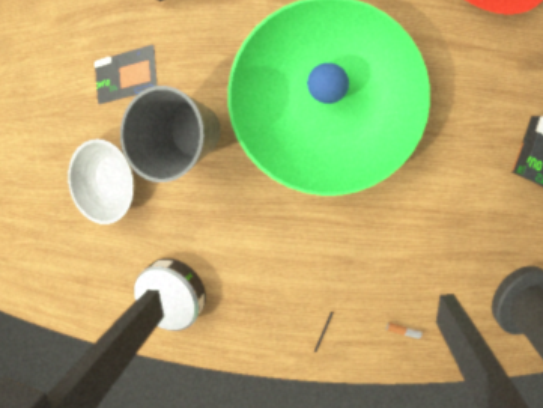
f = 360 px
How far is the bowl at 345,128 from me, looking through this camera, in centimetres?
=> Its depth is about 34.6cm.
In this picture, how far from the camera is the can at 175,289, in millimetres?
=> About 387mm.
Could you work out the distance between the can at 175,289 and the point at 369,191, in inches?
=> That's roughly 9.4in.
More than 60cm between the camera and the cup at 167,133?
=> No
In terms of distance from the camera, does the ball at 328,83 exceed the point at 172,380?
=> No
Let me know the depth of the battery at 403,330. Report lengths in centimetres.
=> Looks like 38.0cm.
